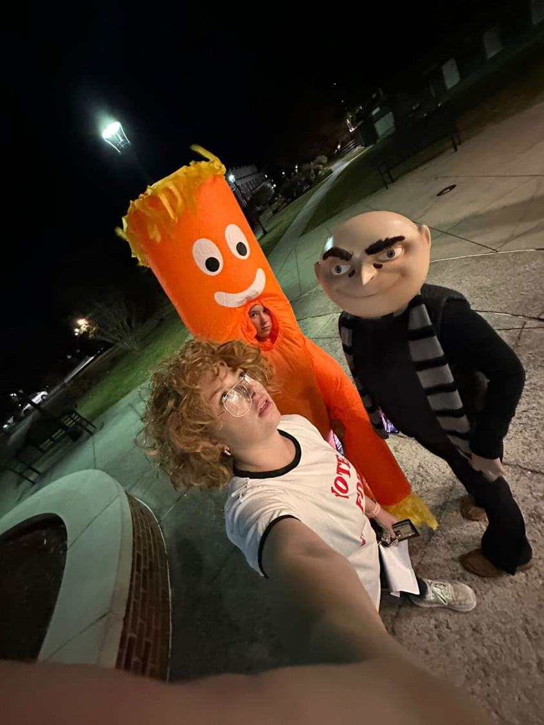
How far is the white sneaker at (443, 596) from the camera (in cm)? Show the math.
Edges: (409, 596), (476, 604)
Physical size across the view ≈ 32.8 cm
Size in pixels = √((476 − 409)² + (604 − 596)²) = 67 px
Focal length ≈ 380 px
Distance = focal length × physical size ÷ size in pixels = 380 × 32.8 ÷ 67 = 186.0 cm
